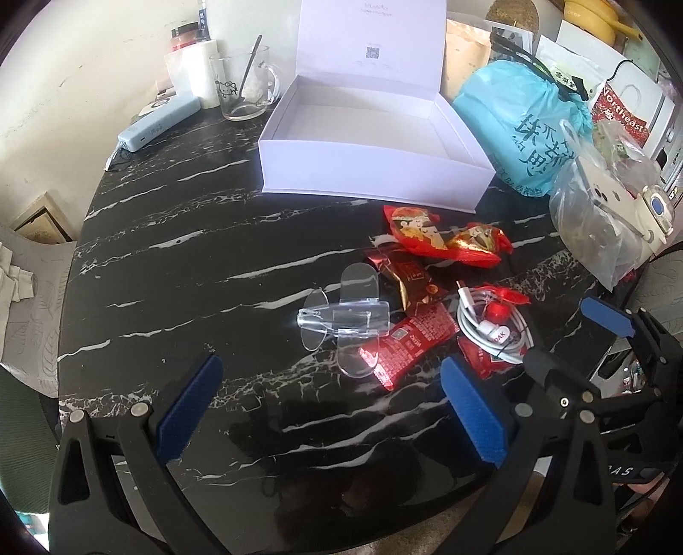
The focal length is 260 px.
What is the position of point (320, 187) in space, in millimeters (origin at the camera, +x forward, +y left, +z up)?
(240, 11, 82)

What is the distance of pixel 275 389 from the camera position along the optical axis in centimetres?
15.6

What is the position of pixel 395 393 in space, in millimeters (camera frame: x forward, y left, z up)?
(158, -42, -79)

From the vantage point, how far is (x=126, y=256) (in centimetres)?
19.9

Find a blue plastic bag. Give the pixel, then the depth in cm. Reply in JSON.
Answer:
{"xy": [525, 128], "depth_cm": 20.3}

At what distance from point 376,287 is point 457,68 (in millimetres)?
381

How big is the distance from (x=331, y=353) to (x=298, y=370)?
24 mm

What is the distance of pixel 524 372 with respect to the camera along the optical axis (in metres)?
0.164

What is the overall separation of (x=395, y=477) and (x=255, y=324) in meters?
0.143

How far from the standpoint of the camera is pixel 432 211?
24.6 centimetres

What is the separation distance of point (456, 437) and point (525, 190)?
12.86 inches

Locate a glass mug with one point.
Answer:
(246, 83)

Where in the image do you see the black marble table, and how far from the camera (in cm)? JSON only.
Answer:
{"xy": [192, 265], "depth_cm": 19.9}

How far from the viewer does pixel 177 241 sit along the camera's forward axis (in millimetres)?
210

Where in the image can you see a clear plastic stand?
(346,320)

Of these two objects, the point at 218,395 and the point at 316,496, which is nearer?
the point at 316,496

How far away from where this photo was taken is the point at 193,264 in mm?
199

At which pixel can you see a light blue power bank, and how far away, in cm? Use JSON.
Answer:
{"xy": [160, 122], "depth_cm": 30.4}

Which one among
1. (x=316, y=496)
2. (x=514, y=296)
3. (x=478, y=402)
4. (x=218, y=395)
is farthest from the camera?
(x=514, y=296)

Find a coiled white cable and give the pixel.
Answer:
[495, 329]

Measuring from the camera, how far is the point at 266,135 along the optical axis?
214 millimetres

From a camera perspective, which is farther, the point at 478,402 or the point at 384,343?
the point at 384,343

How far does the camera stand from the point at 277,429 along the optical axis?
142 mm
